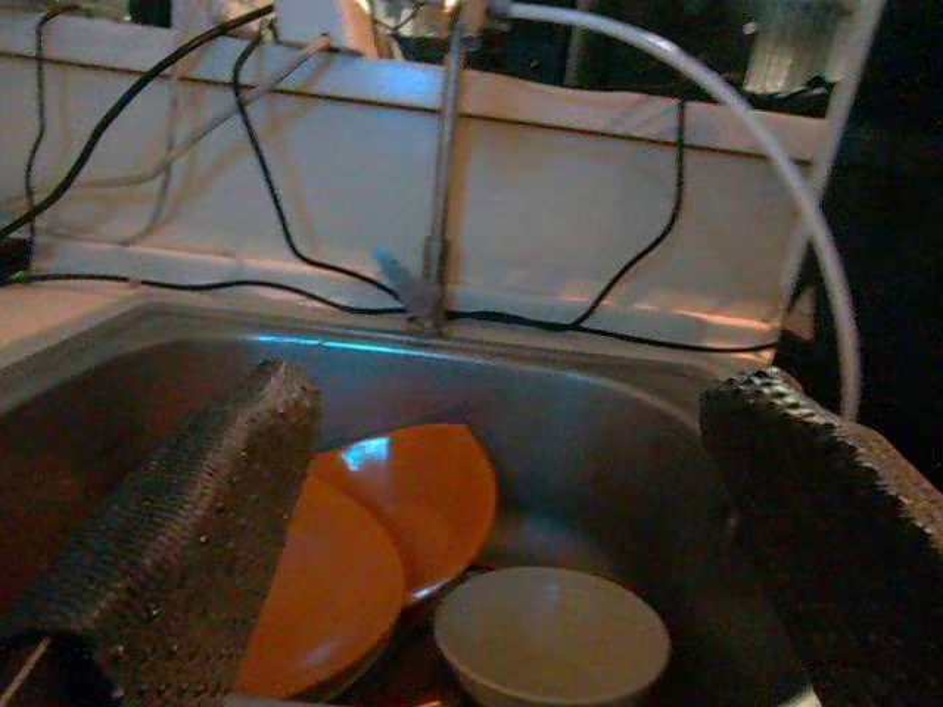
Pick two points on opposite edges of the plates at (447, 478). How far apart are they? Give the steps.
Physical size ≈ 11.0 cm
Endpoints: (382, 523), (485, 453)
Size in pixels = √((485 - 382)² + (523 - 453)²) = 125 px
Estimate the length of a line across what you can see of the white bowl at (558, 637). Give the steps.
Physical size ≈ 17.6 cm
Endpoints: (433, 637), (669, 637)
Size in pixels = 669 - 433 = 236 px
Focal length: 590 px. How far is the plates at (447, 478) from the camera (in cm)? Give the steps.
Distance from the camera = focal length × physical size / size in pixels = 590 × 11.0 / 125 = 51.9 cm
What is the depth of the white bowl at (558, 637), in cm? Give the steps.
Distance from the camera = focal length × physical size / size in pixels = 590 × 17.6 / 236 = 44.0 cm
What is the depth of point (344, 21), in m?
0.500
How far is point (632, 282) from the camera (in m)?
0.611
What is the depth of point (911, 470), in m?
0.068
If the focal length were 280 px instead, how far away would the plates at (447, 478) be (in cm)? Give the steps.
Distance from the camera = focal length × physical size / size in pixels = 280 × 11.0 / 125 = 24.6 cm
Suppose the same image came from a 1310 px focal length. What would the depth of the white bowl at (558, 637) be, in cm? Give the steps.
Distance from the camera = focal length × physical size / size in pixels = 1310 × 17.6 / 236 = 97.7 cm
